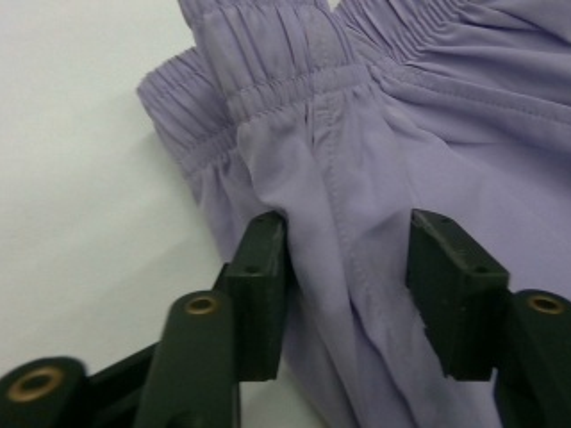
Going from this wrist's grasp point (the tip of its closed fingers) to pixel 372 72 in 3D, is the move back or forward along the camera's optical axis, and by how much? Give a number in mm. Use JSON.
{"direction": "forward", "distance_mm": 27}

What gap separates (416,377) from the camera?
0.086 metres

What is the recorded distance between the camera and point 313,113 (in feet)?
0.347

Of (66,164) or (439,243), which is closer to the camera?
(439,243)

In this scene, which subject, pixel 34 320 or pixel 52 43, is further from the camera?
pixel 52 43

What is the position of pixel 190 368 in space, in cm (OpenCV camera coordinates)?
(-1.3, 2.1, 5.4)

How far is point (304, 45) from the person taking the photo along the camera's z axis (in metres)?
0.106

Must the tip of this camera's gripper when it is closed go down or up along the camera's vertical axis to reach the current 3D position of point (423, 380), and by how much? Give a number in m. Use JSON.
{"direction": "down", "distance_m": 0.030}

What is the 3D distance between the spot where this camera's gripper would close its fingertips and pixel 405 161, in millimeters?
33

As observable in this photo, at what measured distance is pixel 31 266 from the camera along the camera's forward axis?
0.125 metres

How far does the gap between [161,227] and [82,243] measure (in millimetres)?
24

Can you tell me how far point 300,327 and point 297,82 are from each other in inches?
2.50

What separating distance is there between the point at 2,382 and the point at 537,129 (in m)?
0.154

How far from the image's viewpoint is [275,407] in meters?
0.107

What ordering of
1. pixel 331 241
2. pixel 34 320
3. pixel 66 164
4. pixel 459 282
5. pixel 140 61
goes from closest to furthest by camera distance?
pixel 459 282, pixel 331 241, pixel 34 320, pixel 66 164, pixel 140 61

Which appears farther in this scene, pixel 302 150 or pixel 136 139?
pixel 136 139

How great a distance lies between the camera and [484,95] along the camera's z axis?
130mm

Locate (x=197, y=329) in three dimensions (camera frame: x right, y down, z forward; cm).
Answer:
(-1.4, 1.8, 6.1)

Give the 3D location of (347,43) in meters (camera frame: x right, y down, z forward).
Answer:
(0.019, -0.052, 0.116)

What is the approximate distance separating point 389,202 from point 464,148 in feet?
0.165

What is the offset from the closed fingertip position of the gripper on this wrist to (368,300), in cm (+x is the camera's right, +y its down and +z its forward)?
(0.1, 1.3, -2.2)

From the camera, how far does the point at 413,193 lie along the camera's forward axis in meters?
0.114

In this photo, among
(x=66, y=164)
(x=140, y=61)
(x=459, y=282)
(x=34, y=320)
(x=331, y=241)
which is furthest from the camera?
(x=140, y=61)

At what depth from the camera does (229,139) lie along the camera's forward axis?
0.368 feet

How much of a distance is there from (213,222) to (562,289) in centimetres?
10.1

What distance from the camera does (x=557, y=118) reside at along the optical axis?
124 millimetres
